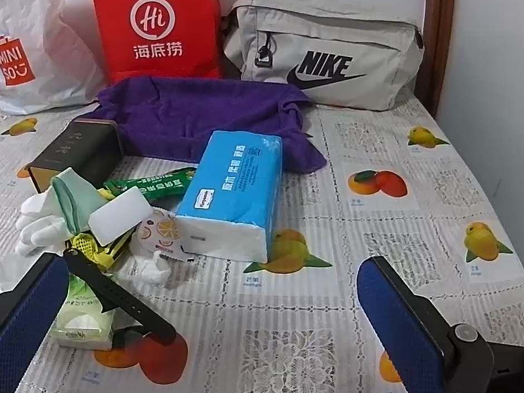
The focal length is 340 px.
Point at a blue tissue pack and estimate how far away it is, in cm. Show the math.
Pixel: (225, 213)
Edge pixels: (189, 187), (274, 201)
Size in pixels = √((274 - 189)² + (201 - 187)²) = 86 px
Actual size ≈ 8.8 cm
Depth = focal length × actual size / size in pixels = 340 × 8.8 / 86 = 34.8 cm
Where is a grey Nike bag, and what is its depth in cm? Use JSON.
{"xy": [345, 57], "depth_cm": 54.3}
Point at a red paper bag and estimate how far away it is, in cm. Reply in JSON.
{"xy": [156, 6], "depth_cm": 57.8}
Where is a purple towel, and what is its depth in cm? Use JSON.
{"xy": [163, 117], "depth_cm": 57.8}
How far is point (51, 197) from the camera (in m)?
0.339
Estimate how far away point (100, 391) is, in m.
0.224
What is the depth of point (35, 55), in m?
0.552
